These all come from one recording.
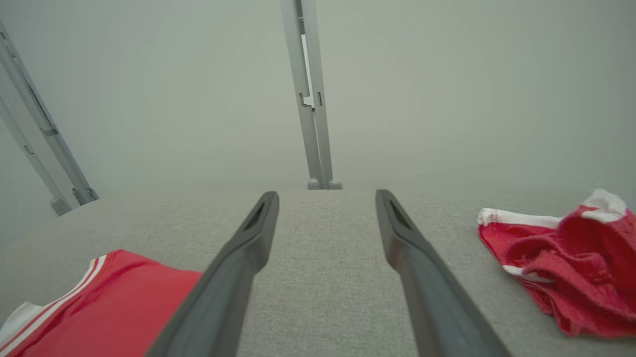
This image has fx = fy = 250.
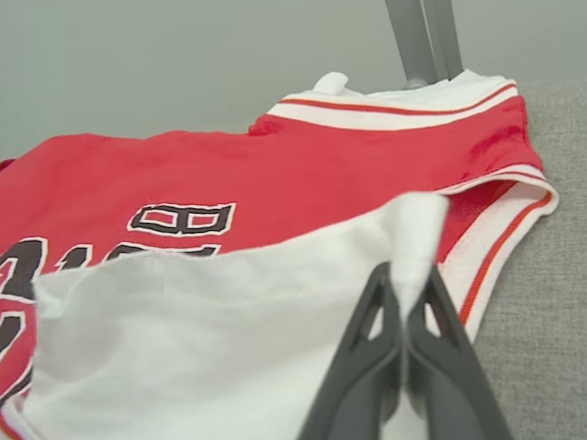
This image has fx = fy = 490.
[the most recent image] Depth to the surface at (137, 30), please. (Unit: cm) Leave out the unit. 74.1
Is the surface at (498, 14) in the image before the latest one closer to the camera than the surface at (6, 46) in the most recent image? Yes.
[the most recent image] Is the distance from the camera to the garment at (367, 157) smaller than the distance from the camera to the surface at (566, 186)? No.
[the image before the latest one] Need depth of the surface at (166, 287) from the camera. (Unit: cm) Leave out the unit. 22.6
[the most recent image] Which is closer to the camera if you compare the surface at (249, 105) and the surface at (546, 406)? surface at (546, 406)
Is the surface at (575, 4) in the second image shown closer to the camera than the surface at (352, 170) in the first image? Yes.
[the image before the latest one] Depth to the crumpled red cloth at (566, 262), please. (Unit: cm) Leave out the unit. 19.0
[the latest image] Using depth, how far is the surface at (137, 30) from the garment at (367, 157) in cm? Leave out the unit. 60.3
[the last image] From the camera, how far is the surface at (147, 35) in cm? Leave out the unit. 73.8
